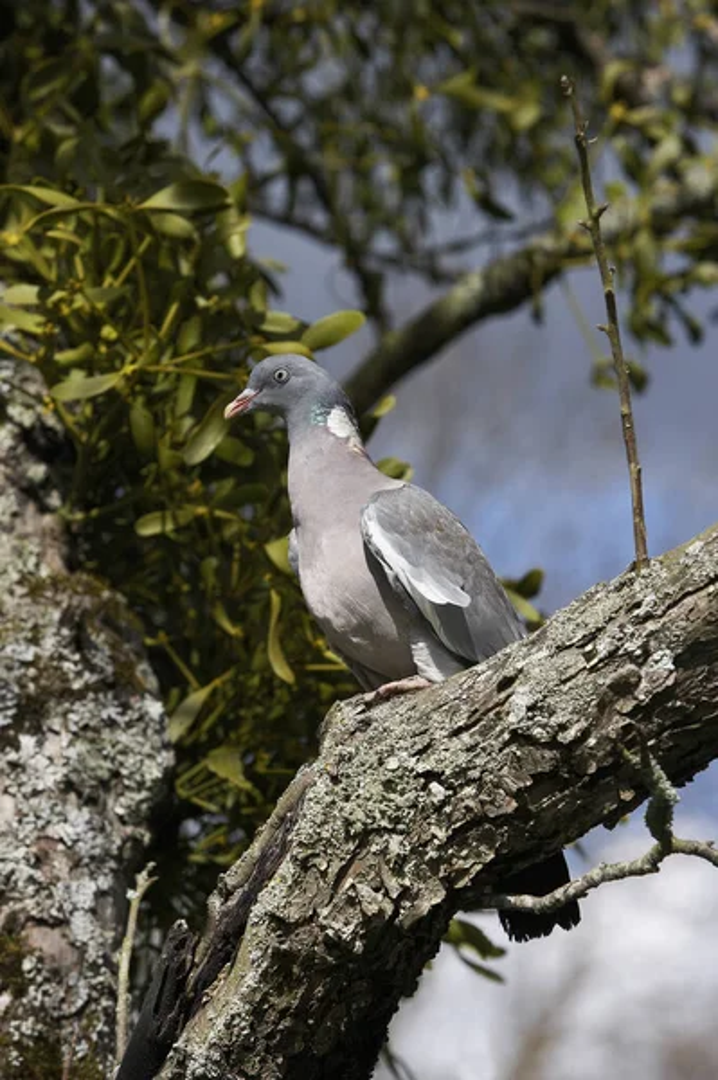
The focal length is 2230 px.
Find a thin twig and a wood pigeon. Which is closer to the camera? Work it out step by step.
Thin twig: at (612, 321), depth ≈ 116.3 cm
Wood pigeon: at (387, 571), depth ≈ 144.6 cm
Depths: 116.3 < 144.6
Closer: thin twig
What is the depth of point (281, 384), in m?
1.587
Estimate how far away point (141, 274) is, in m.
1.583
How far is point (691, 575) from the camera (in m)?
1.129
